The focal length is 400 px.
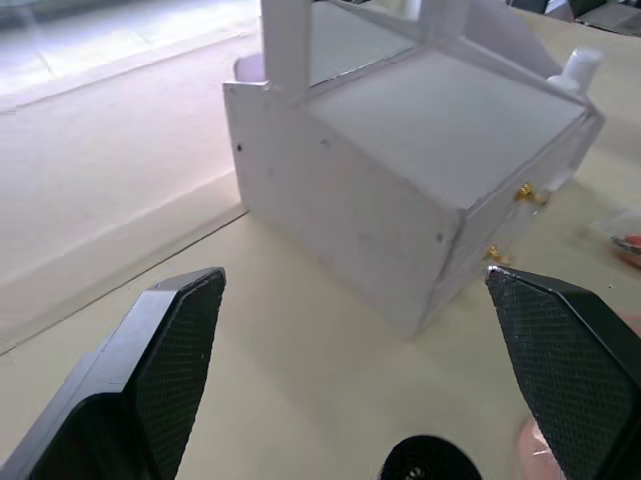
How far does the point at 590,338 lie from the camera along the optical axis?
0.065 metres

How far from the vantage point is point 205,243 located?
1.087 feet

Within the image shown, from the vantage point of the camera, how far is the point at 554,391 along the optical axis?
74mm

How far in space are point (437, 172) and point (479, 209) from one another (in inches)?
1.12

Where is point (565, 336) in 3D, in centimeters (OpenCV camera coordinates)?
(4.5, 1.8, 7.1)

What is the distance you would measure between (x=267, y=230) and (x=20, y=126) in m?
0.335

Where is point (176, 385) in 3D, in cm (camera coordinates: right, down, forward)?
(-2.5, 2.6, 7.0)

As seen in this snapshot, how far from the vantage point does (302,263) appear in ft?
1.031

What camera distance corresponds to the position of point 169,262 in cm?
31.9

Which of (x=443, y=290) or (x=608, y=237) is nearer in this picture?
(x=443, y=290)

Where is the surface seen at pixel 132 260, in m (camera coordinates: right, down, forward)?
(-0.153, 0.018, 0.321)

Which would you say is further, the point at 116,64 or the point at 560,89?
the point at 116,64

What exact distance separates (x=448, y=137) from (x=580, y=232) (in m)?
0.200

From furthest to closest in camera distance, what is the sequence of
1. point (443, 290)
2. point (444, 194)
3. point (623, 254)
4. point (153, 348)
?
point (623, 254) → point (443, 290) → point (444, 194) → point (153, 348)

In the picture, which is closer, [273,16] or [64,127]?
[273,16]

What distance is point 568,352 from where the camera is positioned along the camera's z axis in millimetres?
70

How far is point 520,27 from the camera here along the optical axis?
35.9 centimetres

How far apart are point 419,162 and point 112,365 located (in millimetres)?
176

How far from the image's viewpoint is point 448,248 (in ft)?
0.641

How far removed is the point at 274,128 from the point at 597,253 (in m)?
0.280

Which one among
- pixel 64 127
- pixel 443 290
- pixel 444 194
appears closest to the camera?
pixel 444 194

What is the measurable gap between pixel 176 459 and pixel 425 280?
17.2cm

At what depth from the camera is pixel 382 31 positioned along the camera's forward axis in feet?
0.952
